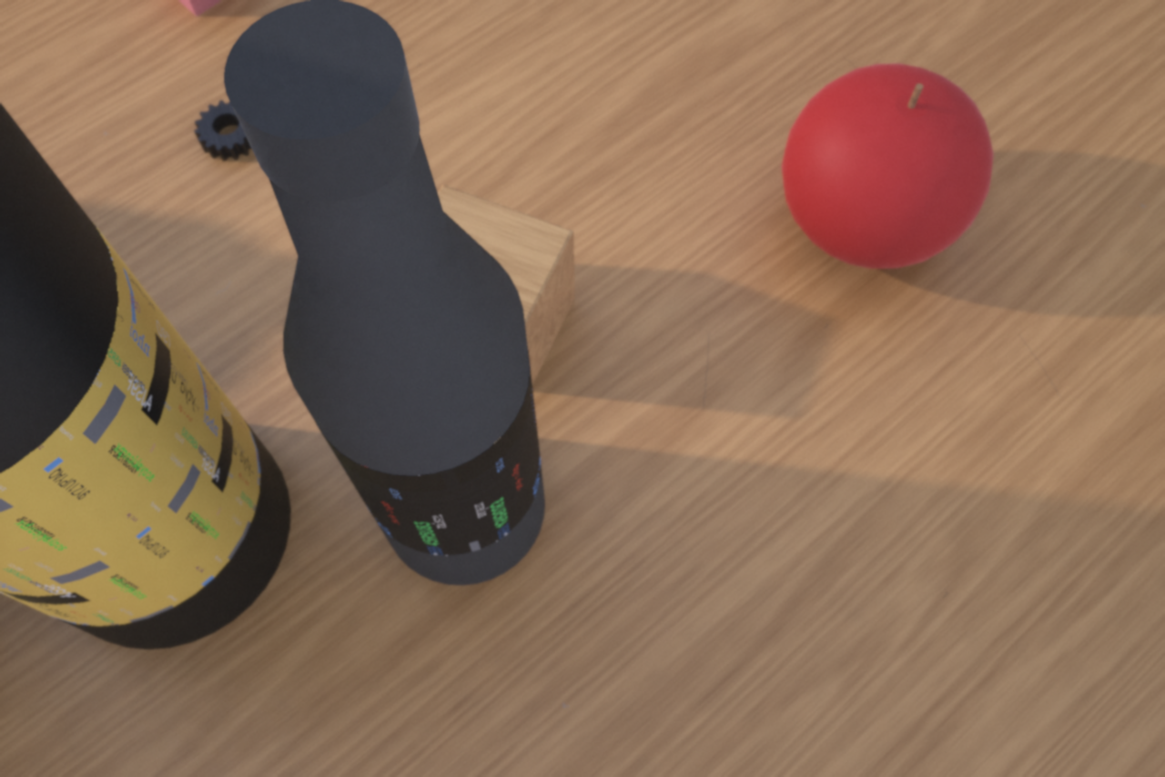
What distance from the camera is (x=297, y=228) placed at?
0.195 m

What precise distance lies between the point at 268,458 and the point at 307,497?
0.078 feet

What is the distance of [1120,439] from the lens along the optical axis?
1.286 ft

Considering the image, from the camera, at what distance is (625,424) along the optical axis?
1.297 feet

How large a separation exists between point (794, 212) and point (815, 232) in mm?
13

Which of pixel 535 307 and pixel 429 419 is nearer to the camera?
pixel 429 419

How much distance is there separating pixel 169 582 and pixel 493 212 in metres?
0.166

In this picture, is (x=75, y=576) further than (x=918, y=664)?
No

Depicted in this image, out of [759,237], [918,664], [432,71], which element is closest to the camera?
[918,664]

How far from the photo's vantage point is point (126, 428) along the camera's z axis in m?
0.250

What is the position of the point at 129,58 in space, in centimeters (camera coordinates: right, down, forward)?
(-20.6, -15.0, 47.2)

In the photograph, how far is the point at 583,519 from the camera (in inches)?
14.94

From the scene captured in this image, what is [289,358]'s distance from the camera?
246 millimetres

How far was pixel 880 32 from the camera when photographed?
0.477m

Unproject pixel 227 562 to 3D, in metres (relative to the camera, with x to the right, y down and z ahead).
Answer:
(-0.114, 0.056, 0.333)

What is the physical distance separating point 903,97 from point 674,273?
0.359 ft

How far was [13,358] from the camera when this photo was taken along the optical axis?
20.5 centimetres
